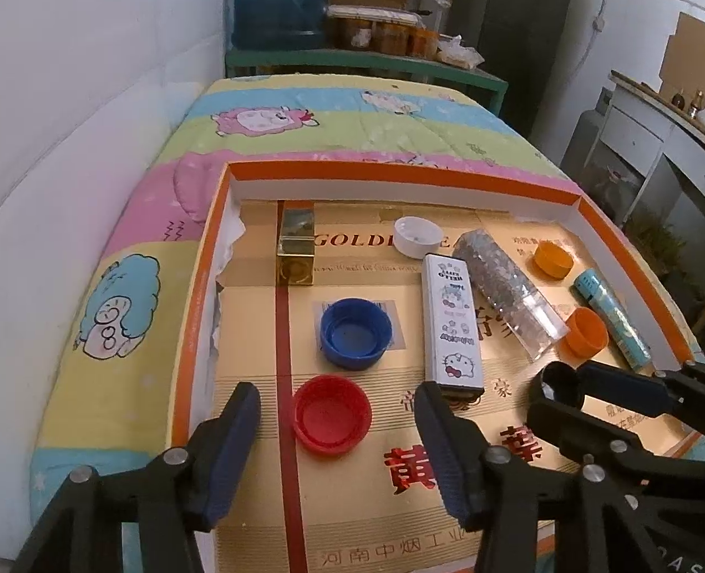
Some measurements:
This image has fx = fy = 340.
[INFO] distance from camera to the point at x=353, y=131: 339 mm.
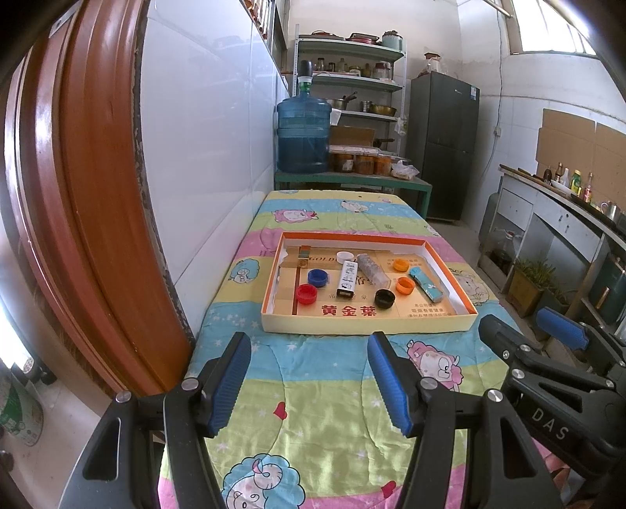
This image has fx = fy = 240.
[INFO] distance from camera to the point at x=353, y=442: 181 mm.
